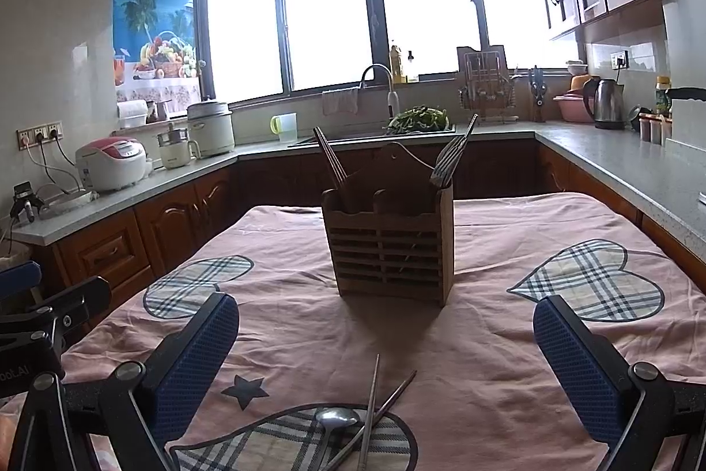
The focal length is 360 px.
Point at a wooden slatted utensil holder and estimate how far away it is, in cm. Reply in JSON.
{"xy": [393, 248], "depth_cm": 40.5}
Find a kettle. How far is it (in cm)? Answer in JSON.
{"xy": [608, 115], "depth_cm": 130.7}
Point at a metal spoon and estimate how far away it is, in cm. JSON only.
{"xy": [333, 420], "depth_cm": 24.3}
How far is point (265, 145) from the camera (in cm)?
193.0
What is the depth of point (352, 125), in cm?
208.0
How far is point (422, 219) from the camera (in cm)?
38.2
